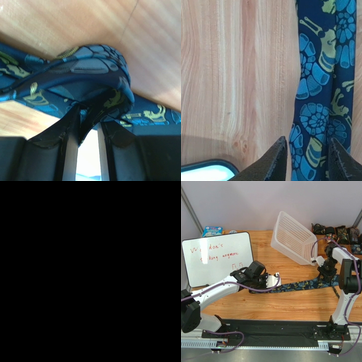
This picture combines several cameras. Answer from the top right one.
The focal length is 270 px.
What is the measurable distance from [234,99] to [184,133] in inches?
3.19

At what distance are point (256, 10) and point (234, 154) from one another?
150mm

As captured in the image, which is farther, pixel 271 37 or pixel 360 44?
pixel 271 37

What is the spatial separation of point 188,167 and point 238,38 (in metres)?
0.132

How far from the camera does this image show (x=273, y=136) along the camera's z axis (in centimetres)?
27.0

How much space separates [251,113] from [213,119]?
4.7 centimetres

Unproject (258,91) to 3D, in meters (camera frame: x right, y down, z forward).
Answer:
(-0.011, 0.001, 0.267)

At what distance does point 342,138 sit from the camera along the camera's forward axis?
0.230 meters

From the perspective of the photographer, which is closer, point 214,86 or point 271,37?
point 271,37

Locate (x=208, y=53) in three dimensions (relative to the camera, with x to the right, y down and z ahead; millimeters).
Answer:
(-62, -36, 282)

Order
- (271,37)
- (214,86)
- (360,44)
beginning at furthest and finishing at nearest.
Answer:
(214,86)
(271,37)
(360,44)

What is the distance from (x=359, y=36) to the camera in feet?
0.711

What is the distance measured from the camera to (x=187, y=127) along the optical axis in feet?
1.029

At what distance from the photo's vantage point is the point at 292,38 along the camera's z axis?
0.242 metres

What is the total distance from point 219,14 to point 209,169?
0.488 feet

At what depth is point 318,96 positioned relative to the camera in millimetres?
218

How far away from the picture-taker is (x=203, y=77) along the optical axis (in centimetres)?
29.1

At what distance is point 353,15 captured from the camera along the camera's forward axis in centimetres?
21.0

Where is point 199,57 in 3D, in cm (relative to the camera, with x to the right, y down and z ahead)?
(-7.1, -3.2, 28.8)

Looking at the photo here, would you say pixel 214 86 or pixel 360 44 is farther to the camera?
pixel 214 86

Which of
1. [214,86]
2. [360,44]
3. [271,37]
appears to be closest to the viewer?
[360,44]

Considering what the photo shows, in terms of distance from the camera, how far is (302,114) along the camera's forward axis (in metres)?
0.225

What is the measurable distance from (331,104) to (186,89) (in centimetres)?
16.1
